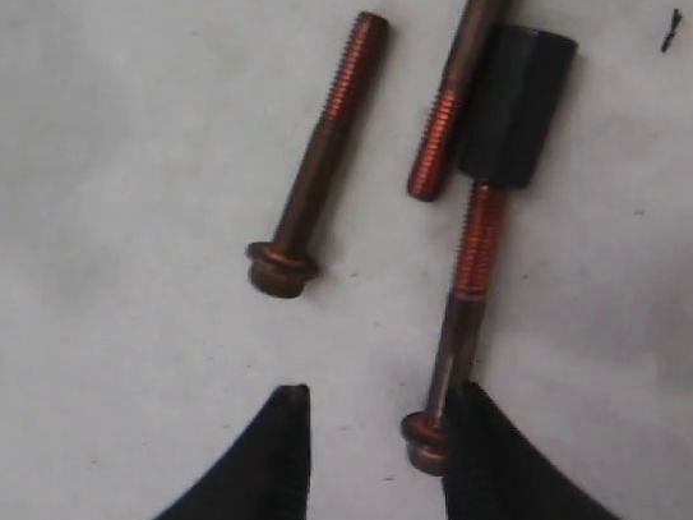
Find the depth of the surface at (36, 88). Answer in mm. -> I'd say 186 mm.
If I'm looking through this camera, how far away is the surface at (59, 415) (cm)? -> That's 20.8 cm.
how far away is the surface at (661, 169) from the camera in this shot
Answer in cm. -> The camera is 14.0 cm from the surface at (661, 169).
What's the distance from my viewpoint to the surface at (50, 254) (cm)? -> About 19.6 cm from the camera.
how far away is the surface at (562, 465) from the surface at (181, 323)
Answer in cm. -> Close to 11.2 cm.
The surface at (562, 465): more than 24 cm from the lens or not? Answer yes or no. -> no
